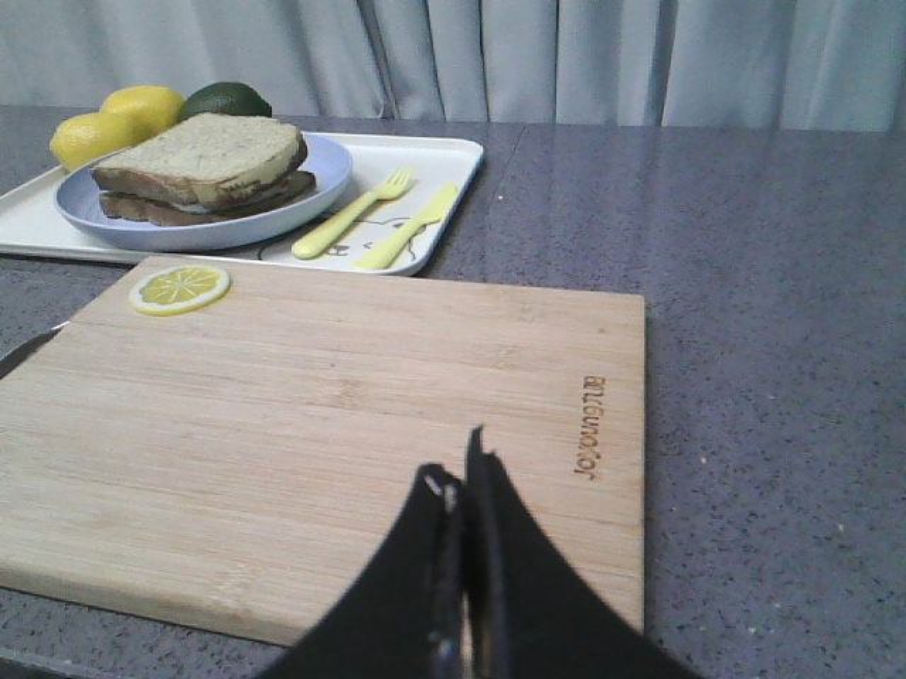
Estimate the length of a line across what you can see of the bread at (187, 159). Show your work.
Actual size: about 13.8 cm
Opposite edges: (113, 155), (297, 167)
Size in pixels = sqrt((297 - 113)^2 + (167 - 155)^2) = 184 px
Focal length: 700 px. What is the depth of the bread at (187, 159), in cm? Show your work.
Distance from the camera = focal length * actual size / size in pixels = 700 * 13.8 / 184 = 52.5 cm
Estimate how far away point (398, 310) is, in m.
0.403
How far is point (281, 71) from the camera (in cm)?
78.4
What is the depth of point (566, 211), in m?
0.553
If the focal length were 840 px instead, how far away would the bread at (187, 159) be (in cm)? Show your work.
Distance from the camera = focal length * actual size / size in pixels = 840 * 13.8 / 184 = 63.0 cm
